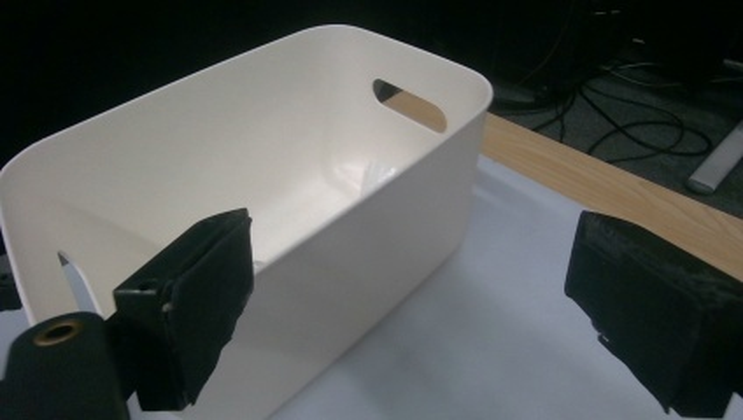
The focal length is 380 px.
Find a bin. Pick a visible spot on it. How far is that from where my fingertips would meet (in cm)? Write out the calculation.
Where the fingertips would meet: at (401, 231), depth ≈ 11.2 cm
Bin: at (290, 165), depth ≈ 37.4 cm
Forward = object depth - fingertip depth = 37.4 - 11.2 = 26.2 cm
Right of the fingertips ≈ -8.8 cm
Down from the fingertips ≈ -5.0 cm
Straight-line distance = √(forward² + right² + down²) = √(26.2² + (-8.8)² + (-5.0)²) = 28.1 cm
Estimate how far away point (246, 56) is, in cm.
29.2
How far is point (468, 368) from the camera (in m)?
0.261
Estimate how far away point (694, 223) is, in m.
0.351
